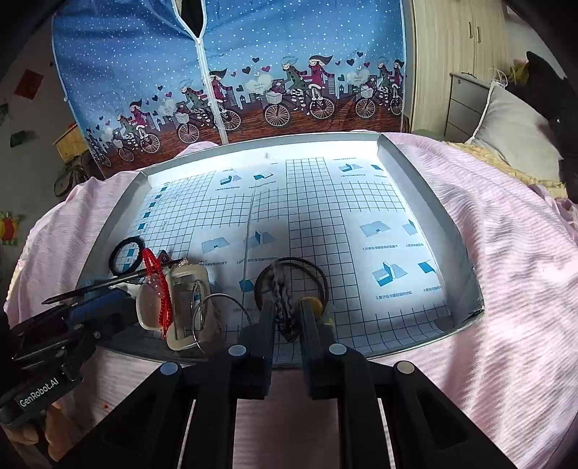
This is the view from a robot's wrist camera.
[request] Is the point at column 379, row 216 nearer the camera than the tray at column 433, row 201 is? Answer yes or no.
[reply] No
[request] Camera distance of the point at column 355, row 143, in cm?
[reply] 25.3cm
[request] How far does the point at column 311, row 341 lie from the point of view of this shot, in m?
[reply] 0.085m
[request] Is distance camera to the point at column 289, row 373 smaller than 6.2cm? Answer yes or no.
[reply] No
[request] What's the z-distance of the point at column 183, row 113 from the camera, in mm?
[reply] 682mm
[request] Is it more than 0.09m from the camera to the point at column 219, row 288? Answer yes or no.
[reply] Yes
